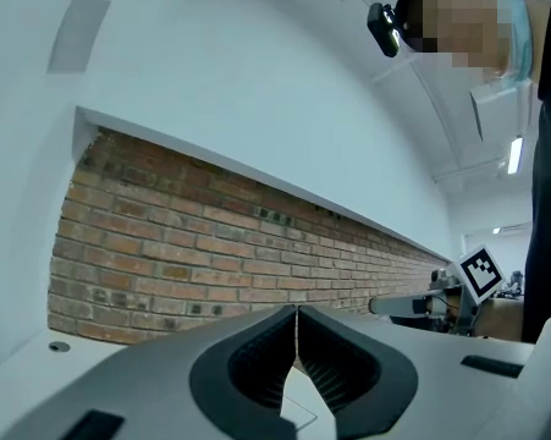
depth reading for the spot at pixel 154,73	48 cm
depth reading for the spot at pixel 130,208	55 cm
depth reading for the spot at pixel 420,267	194 cm
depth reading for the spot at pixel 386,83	168 cm
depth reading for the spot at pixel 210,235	69 cm
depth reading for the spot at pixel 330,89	107 cm
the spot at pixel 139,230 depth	56 cm
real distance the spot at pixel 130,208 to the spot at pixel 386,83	267 cm
